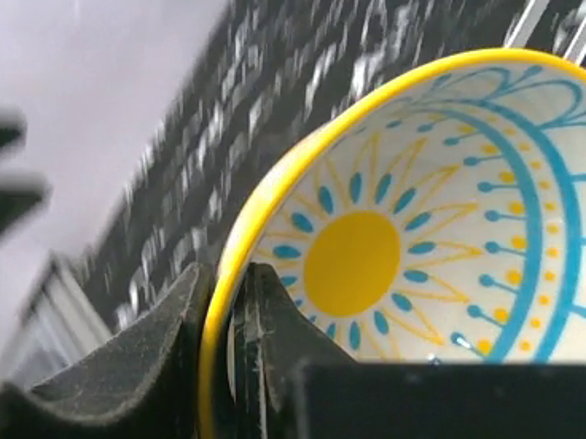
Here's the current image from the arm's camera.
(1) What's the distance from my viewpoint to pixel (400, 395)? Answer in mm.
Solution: It's about 34mm away.
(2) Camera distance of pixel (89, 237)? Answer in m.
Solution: The camera is 0.798m from pixel (89, 237).
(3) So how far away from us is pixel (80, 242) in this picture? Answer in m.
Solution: Maybe 0.812m.
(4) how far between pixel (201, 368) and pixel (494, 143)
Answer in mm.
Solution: It's about 101mm.
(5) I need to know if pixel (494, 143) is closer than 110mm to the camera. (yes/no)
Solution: No.
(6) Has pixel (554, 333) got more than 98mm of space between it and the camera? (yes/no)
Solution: Yes.
